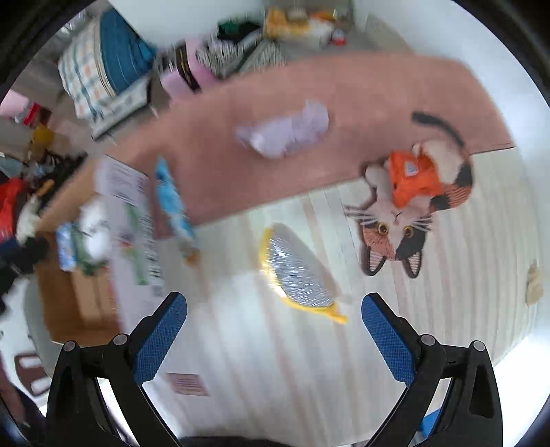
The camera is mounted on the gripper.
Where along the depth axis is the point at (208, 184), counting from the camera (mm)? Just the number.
284
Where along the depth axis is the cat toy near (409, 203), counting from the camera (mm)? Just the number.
238
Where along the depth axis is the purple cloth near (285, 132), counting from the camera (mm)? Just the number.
233
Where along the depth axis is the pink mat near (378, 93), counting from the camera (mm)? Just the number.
251
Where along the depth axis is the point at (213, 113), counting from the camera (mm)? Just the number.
291
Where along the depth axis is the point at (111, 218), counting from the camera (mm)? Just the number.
192
